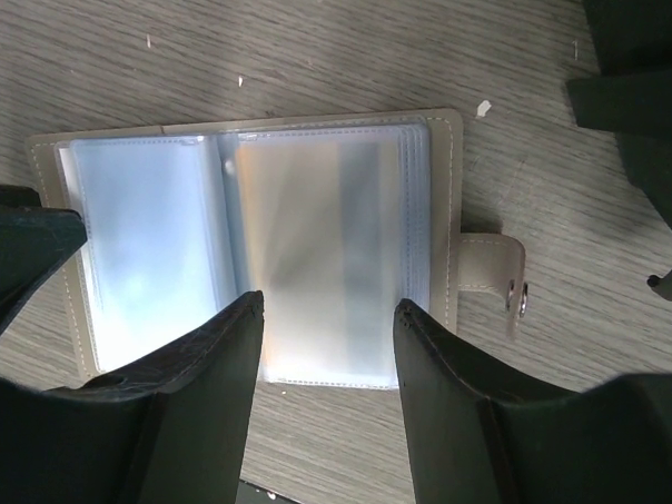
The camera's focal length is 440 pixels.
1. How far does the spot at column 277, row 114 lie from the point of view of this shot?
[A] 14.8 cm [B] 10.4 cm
[A] 14.8 cm
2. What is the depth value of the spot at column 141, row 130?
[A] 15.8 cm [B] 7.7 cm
[A] 15.8 cm
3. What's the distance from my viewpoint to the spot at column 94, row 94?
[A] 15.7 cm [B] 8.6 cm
[A] 15.7 cm
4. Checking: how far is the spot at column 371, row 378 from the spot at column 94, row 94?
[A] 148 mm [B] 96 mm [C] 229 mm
[A] 148 mm
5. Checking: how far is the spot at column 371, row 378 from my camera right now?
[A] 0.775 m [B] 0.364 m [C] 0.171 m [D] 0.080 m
[C] 0.171 m
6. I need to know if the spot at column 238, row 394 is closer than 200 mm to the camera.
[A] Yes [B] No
[A] Yes
